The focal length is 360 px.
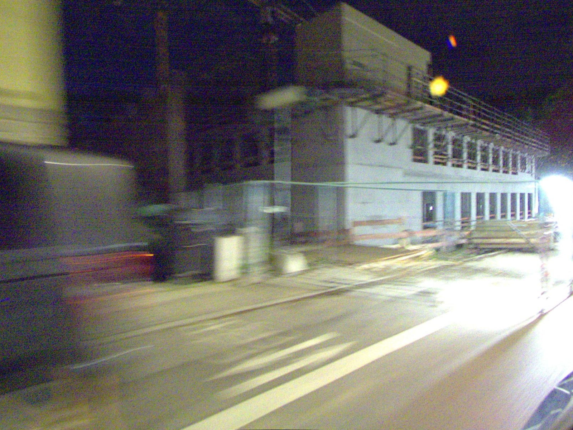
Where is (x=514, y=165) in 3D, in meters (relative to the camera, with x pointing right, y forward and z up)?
(24.26, 38.20, 5.12)

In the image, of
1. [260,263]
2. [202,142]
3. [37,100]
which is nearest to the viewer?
[37,100]

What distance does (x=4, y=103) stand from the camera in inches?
184

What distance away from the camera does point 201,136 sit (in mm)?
27209

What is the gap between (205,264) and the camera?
690cm

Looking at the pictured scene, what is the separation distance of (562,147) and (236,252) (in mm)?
55625

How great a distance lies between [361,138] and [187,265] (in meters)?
15.0

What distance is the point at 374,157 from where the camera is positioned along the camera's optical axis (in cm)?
2029

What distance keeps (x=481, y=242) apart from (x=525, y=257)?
3029mm

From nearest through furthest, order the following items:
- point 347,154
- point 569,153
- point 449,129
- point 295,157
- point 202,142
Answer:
point 347,154, point 295,157, point 449,129, point 202,142, point 569,153

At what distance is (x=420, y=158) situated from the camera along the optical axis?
2568cm

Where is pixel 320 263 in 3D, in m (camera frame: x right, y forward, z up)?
(0.92, 9.58, -1.26)

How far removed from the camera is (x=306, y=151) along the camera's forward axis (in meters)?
20.7

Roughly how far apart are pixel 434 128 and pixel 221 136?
613 inches

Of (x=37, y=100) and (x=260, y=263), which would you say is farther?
(x=260, y=263)

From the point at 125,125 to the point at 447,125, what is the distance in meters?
21.3

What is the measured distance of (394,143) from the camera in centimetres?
2149

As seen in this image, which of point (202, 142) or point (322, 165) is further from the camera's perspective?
point (202, 142)

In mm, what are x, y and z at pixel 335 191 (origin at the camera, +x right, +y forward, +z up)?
(2623, 19257, 1205)

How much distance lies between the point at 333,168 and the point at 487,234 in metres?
8.12

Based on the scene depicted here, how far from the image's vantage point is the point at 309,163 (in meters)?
20.6

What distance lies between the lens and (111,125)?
15483 mm

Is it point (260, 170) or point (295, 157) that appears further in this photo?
point (260, 170)
